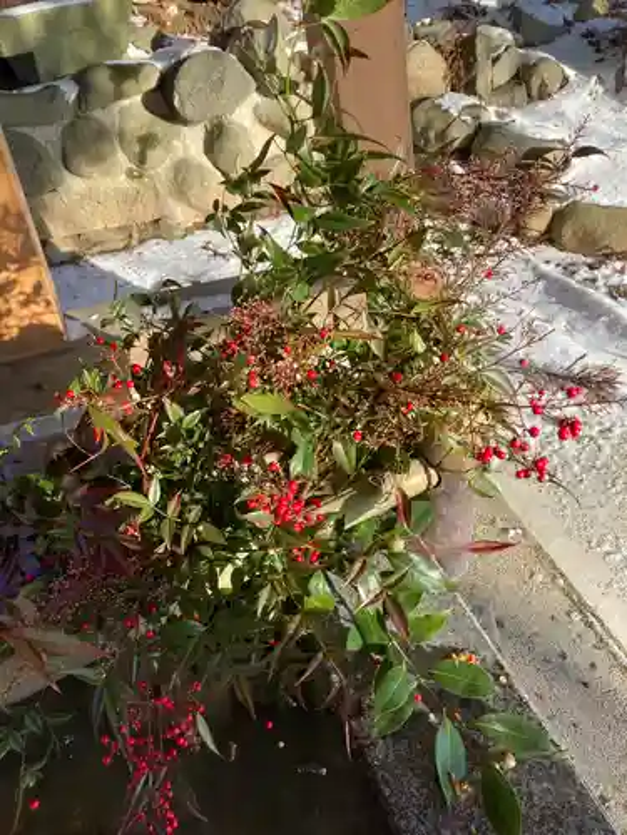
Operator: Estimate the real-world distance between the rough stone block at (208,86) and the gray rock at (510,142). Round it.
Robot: 1.0m.
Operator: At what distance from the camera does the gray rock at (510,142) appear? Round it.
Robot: 3.9m.
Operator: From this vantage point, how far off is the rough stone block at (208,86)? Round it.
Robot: 3.6m.
